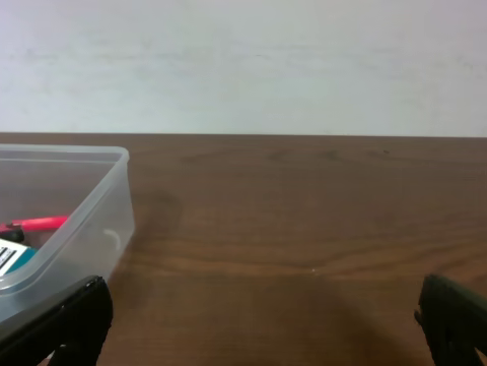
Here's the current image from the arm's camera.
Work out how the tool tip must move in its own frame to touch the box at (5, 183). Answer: 29.1 centimeters left, 8.5 centimeters down and 26.4 centimeters forward
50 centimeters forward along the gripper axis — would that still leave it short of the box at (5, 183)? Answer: no
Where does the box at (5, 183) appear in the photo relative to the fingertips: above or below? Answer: above
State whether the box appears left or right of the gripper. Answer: left
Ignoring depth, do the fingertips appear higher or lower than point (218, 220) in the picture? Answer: lower
